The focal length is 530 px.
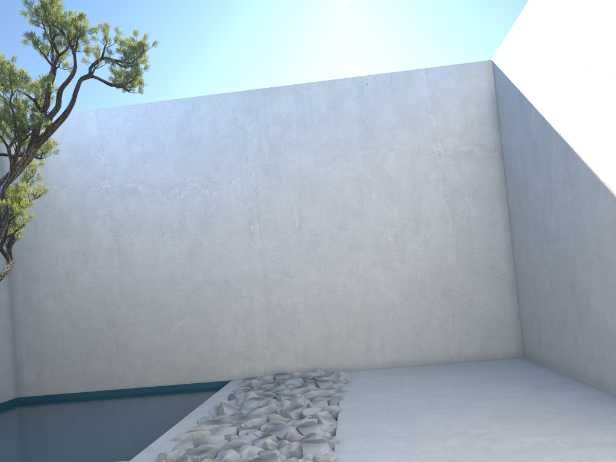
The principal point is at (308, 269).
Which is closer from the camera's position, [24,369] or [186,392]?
[186,392]

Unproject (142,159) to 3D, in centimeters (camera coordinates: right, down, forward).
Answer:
(-161, -108, 519)

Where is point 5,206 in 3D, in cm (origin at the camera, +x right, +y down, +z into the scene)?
(-140, -29, 246)

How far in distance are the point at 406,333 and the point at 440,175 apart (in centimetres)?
150

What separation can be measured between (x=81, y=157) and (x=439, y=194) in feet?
11.4

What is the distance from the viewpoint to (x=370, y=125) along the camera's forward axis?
5.01 m

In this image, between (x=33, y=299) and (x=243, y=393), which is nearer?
(x=243, y=393)

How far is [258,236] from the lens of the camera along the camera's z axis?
507 cm

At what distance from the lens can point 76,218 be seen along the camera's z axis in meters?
5.22

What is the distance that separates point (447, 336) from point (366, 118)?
7.11 feet

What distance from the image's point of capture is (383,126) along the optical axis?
197 inches

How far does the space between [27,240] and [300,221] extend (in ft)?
8.90

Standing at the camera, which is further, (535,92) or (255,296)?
(255,296)

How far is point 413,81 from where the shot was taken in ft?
16.4

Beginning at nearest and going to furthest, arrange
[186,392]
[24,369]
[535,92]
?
1. [535,92]
2. [186,392]
3. [24,369]

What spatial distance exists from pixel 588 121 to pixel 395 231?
2052 mm

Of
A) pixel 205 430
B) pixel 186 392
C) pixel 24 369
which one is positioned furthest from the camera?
pixel 24 369

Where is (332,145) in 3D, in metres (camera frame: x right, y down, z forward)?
(0.24, -1.17, 5.04)

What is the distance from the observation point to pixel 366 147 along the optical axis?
5011 millimetres

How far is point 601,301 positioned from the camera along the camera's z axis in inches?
127

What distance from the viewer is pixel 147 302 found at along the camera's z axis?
514cm

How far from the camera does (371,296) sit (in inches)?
195

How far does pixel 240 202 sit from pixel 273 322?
1.19 metres
